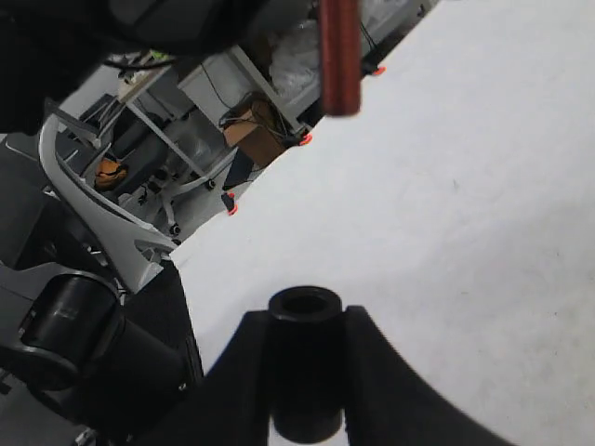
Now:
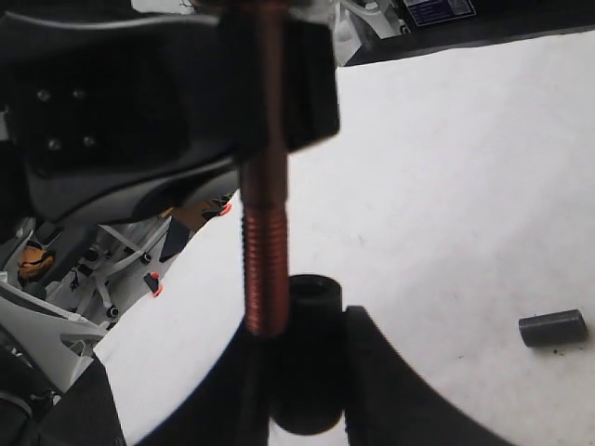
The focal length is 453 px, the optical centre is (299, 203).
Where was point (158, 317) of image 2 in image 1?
[232, 234]
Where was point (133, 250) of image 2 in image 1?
[199, 175]
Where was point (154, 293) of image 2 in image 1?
[230, 211]
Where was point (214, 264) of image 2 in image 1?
[290, 192]
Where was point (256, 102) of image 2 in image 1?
moved
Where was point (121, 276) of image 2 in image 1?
[185, 198]
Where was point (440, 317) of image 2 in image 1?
[536, 272]
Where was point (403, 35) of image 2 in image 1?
out of view
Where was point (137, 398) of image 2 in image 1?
[208, 303]
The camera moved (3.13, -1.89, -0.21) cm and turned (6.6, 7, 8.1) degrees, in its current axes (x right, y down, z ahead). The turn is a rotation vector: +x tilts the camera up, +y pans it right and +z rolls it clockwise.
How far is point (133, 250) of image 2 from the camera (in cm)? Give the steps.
Same point in image 1: (199, 175)
Lens distortion: small
Without the rotation = (199, 175) rotated by (-6.6, -7, -8.1) degrees = (140, 246)
Disparity in x = 140 - 133 = 7 px, too small to triangulate
Estimated depth ≈ 264.1 cm
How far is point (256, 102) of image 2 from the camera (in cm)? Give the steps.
Same point in image 1: it moved, so can't triangulate
Estimated depth ≈ 8.0 cm
